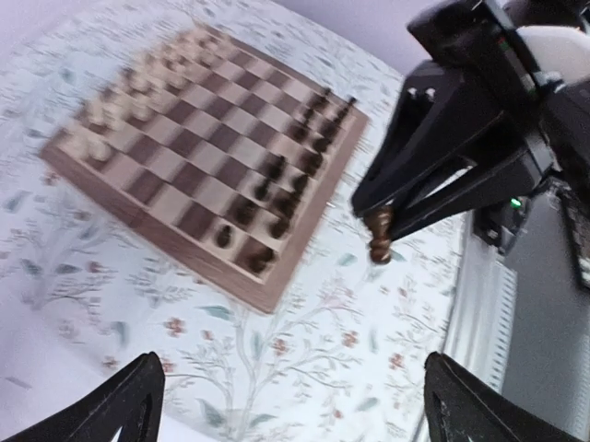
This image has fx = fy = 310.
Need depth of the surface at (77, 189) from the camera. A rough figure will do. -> approx. 27 cm
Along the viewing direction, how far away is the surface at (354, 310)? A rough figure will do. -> approx. 31 cm
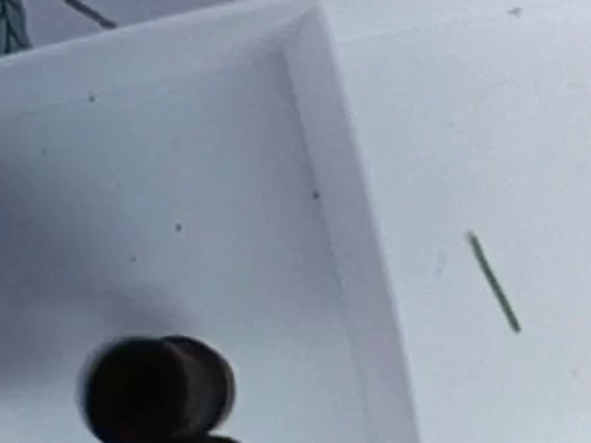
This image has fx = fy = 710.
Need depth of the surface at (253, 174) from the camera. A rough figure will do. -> approx. 14 cm
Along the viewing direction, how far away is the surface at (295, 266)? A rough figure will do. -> approx. 15 cm
